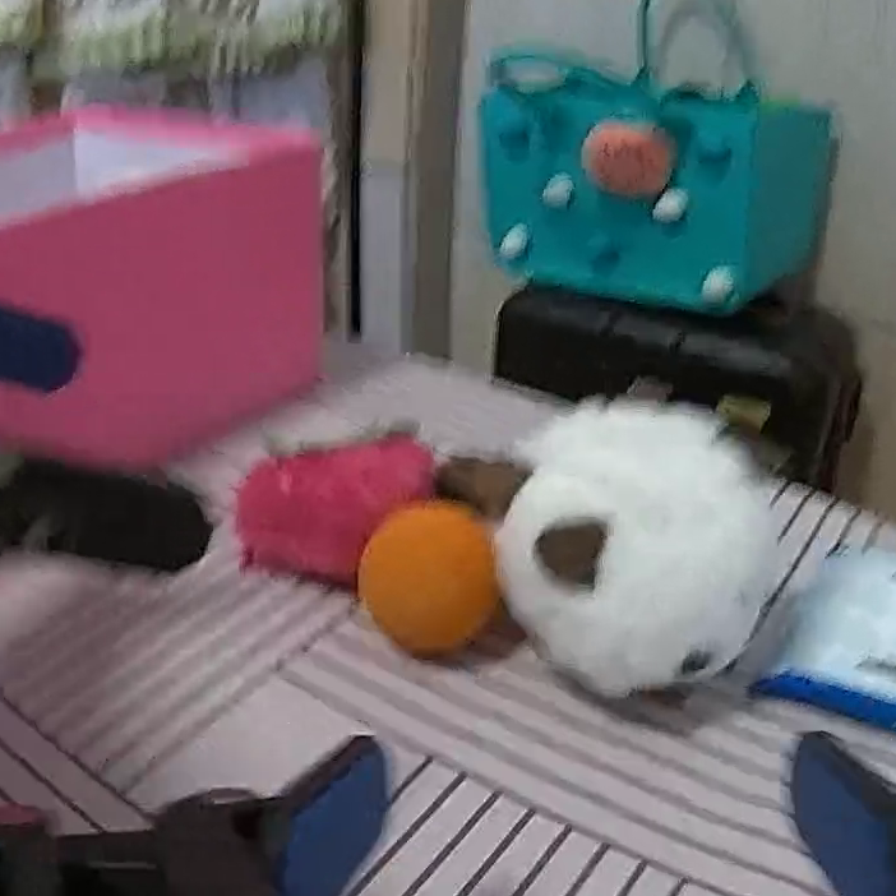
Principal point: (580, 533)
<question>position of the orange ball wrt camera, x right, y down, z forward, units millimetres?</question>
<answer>(-43, 6, 258)</answer>
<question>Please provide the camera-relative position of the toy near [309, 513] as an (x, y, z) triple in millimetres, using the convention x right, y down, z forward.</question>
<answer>(-83, -8, 278)</answer>
